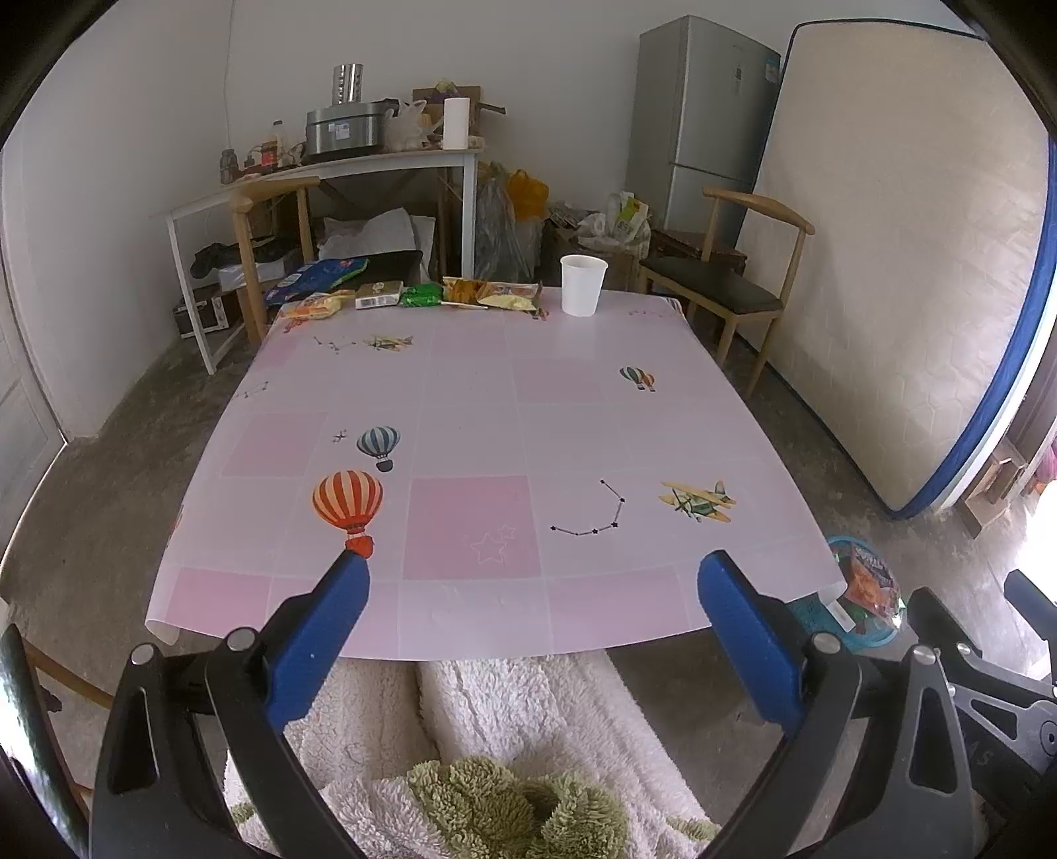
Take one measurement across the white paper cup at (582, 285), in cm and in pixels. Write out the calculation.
Actual size ~ 6.0 cm
Opposite edges: (561, 285), (602, 285)
Size in pixels = 602 - 561 = 41 px
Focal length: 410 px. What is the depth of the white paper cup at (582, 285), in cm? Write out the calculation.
Distance from the camera = focal length * actual size / size in pixels = 410 * 6.0 / 41 = 60.0 cm
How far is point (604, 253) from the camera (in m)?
1.654
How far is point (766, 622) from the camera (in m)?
0.071
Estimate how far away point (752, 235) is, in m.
1.509
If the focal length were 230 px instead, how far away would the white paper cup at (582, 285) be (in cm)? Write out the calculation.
Distance from the camera = focal length * actual size / size in pixels = 230 * 6.0 / 41 = 33.7 cm
